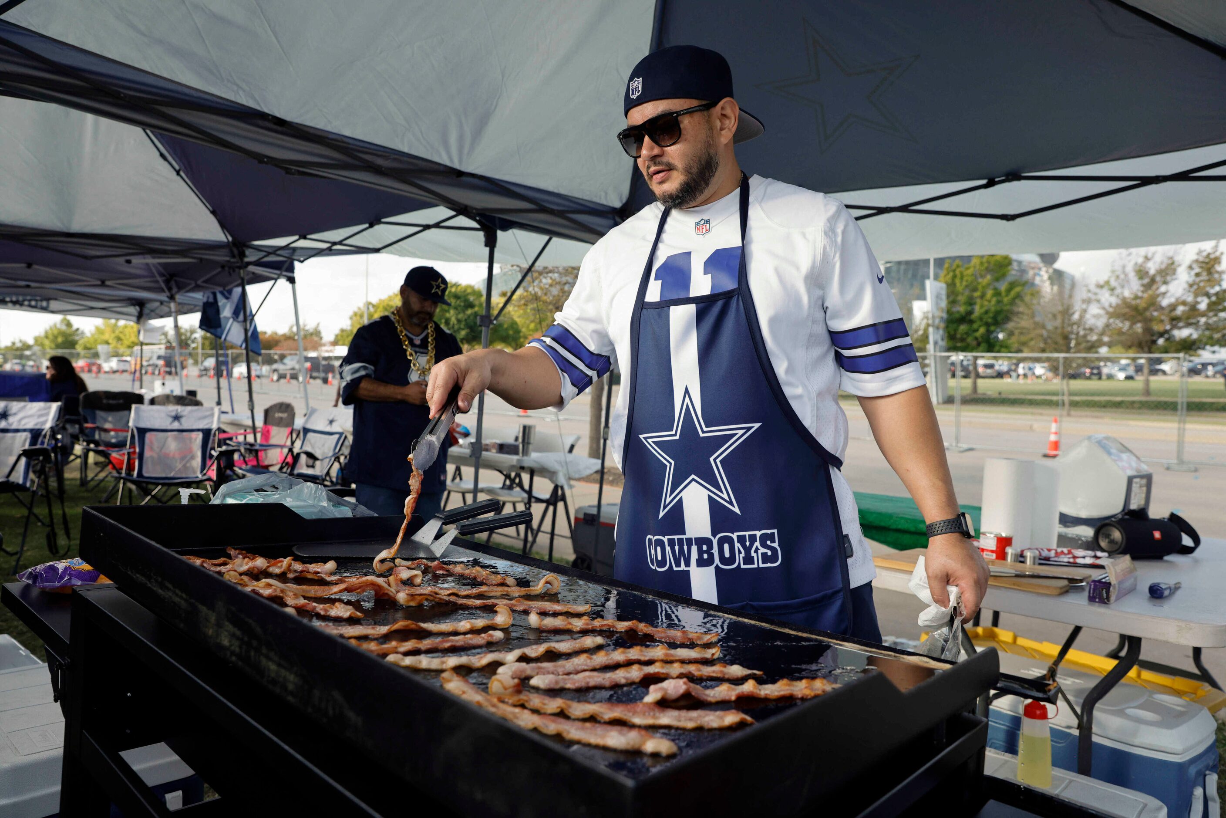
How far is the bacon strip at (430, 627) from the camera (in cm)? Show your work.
Endpoints: (325, 631), (512, 613)
Physical size: about 32.1 cm
Size in pixels = sqrt((512 - 325)^2 + (631 - 613)^2) = 188 px
Focal length: about 780 px
Distance = focal length * physical size / size in pixels = 780 * 32.1 / 188 = 133.2 cm
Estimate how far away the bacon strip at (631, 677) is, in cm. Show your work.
Endpoints: (529, 684), (758, 671)
Physical size: about 32.6 cm
Size in pixels = sqrt((758 - 529)^2 + (684 - 671)^2) = 229 px
Distance = focal length * physical size / size in pixels = 780 * 32.6 / 229 = 111.0 cm
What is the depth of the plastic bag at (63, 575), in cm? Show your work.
Endpoints: (17, 576), (110, 580)
Physical size: about 27.2 cm
Size in pixels = sqrt((110 - 17)^2 + (580 - 576)^2) = 93 px
Distance = focal length * physical size / size in pixels = 780 * 27.2 / 93 = 228.1 cm
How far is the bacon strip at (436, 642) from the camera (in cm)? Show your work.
Endpoints: (359, 647), (504, 637)
Physical size: about 23.1 cm
Size in pixels = sqrt((504 - 359)^2 + (647 - 637)^2) = 145 px
Distance = focal length * physical size / size in pixels = 780 * 23.1 / 145 = 124.3 cm
